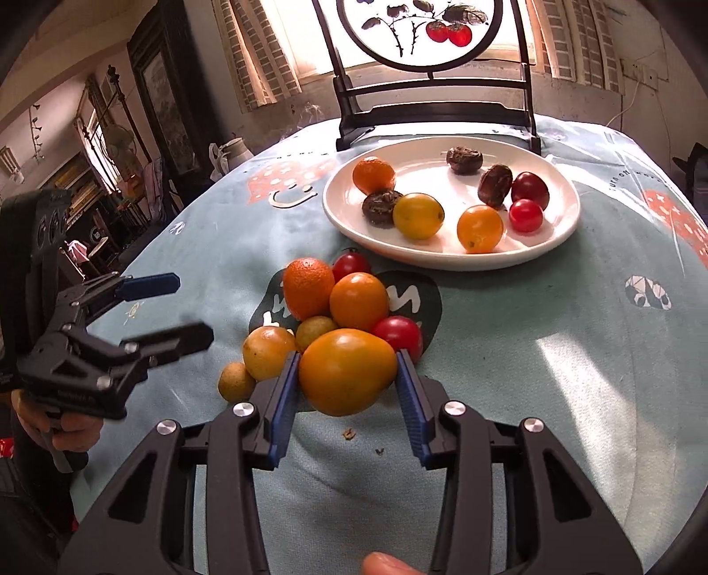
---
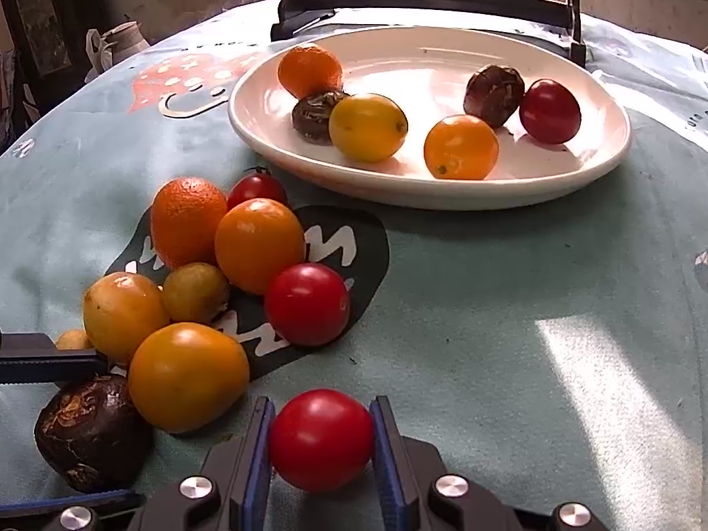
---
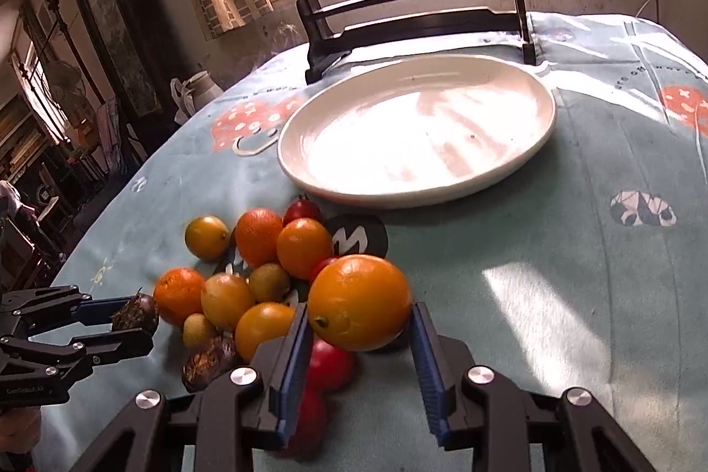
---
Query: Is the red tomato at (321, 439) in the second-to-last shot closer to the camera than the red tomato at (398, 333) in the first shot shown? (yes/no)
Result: Yes.
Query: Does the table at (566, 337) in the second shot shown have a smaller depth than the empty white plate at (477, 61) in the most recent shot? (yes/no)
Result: Yes.
